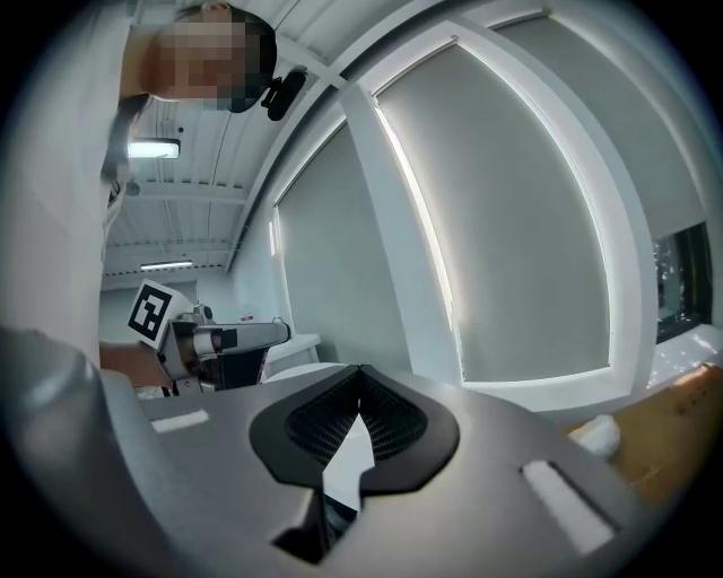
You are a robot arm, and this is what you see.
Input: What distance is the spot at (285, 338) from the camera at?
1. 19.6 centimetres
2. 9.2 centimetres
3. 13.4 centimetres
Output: 1
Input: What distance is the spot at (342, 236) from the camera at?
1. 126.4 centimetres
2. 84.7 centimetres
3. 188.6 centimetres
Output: 1
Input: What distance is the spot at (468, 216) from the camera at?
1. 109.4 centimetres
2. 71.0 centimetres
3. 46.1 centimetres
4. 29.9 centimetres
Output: 2
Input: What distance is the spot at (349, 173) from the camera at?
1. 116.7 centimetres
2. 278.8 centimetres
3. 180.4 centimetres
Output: 1
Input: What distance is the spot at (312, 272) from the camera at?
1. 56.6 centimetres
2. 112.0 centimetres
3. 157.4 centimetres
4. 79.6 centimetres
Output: 3
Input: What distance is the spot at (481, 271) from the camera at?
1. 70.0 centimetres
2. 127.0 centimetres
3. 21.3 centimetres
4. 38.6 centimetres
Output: 1
